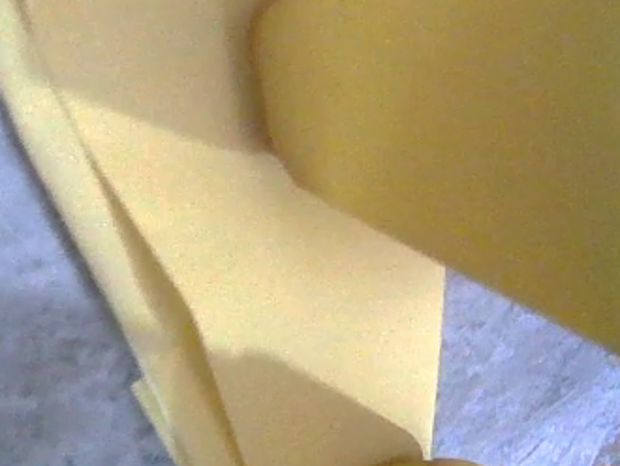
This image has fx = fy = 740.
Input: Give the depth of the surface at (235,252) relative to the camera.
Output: The depth is 0.070 m.
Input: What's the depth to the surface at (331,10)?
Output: Estimated at 0.055 m.
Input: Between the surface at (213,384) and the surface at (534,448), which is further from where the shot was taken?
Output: The surface at (534,448) is further.
